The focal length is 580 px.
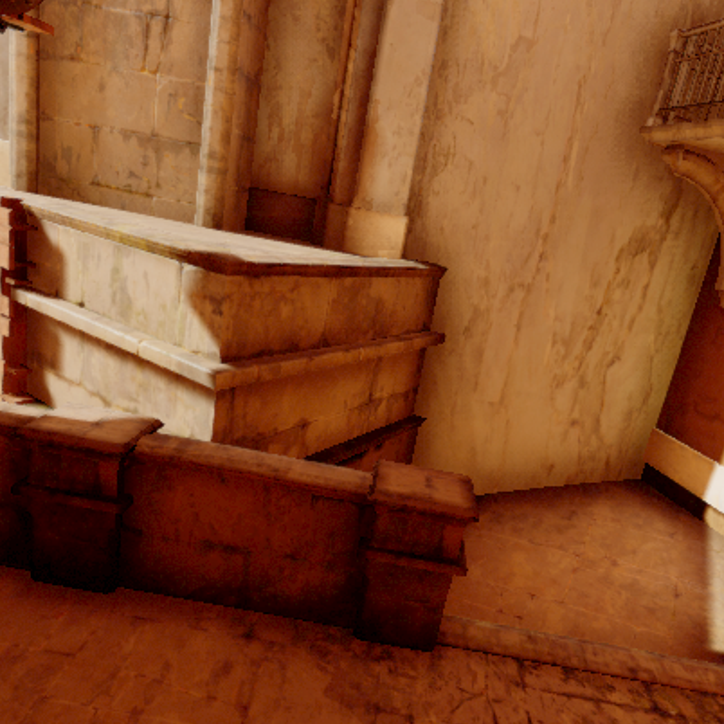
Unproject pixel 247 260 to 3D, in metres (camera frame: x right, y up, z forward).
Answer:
(-0.92, 0.82, 4.81)

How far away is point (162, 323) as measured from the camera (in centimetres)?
528

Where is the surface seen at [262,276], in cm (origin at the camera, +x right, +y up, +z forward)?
(-84, 73, 505)

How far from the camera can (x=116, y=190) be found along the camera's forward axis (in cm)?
751

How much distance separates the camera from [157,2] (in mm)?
6900

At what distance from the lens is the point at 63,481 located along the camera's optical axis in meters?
4.05

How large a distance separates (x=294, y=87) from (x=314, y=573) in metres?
6.14

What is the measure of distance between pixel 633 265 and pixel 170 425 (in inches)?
259

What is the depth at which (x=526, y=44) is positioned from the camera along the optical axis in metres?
7.05

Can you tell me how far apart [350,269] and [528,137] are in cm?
329

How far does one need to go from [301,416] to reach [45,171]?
4735 millimetres

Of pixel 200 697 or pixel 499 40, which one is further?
pixel 499 40

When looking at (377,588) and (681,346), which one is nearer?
(377,588)

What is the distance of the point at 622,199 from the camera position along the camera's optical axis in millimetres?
7798

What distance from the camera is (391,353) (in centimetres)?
692

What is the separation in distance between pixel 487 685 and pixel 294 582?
1.53m

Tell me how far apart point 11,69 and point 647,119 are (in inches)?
307

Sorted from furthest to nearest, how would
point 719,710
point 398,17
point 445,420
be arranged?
point 445,420 → point 398,17 → point 719,710

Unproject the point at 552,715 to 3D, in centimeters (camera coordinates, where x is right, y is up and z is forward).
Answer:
(128, -237, 370)

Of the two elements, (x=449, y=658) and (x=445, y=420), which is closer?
(x=449, y=658)

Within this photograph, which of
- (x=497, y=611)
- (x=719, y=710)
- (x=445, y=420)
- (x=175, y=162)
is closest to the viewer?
(x=719, y=710)

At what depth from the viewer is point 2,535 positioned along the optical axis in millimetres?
4348

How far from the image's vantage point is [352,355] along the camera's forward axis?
6.21 metres
